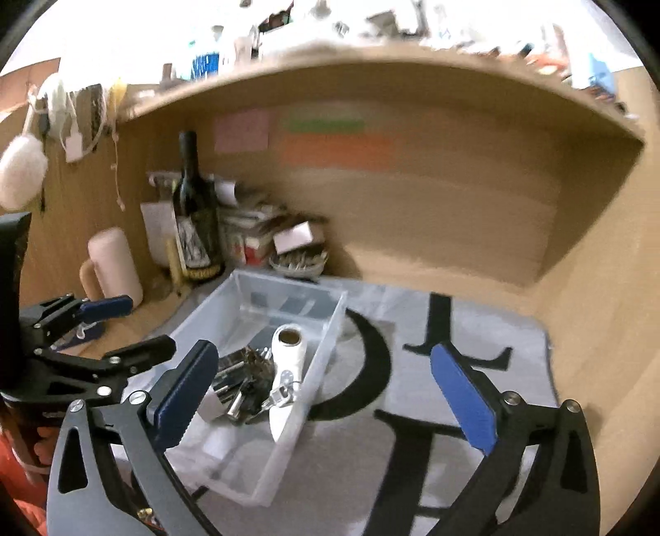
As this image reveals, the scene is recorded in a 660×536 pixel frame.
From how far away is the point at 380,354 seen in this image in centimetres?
31.8

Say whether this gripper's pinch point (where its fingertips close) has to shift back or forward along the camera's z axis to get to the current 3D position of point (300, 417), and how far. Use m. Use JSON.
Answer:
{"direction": "forward", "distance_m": 0.075}

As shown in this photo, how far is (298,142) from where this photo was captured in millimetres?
427

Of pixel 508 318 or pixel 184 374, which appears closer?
pixel 184 374

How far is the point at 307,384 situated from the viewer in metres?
0.21

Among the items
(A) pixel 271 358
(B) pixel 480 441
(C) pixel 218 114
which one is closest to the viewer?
(B) pixel 480 441

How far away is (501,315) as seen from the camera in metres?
0.34

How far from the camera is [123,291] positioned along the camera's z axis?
0.36 meters

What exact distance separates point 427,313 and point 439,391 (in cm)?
14.7

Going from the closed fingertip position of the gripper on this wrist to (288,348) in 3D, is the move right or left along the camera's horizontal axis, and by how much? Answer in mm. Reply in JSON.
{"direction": "left", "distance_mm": 40}

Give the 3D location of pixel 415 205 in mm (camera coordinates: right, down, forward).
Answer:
(157, -118, 405)

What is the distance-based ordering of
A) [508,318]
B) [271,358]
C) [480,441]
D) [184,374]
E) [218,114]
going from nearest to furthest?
[480,441] → [184,374] → [271,358] → [508,318] → [218,114]

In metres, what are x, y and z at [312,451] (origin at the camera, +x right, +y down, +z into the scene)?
(-0.011, 0.172, 0.203)

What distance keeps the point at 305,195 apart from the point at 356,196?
0.10 metres

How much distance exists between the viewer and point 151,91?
11.59 inches

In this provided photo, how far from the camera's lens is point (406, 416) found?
0.772ft

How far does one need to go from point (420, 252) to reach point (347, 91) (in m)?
0.30

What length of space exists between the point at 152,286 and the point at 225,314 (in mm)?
267

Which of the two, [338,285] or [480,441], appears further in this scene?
[338,285]

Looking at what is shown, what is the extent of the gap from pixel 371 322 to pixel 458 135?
330 mm

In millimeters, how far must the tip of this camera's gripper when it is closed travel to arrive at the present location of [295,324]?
237

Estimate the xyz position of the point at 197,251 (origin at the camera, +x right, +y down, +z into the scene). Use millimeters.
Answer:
(-203, -36, 376)

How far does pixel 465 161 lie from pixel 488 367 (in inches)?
12.41

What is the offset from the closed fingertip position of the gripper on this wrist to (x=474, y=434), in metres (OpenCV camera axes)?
(0.050, 0.018, -0.067)

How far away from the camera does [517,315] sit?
1.101 feet

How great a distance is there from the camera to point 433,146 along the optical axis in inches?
13.69

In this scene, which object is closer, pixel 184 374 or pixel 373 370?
pixel 184 374
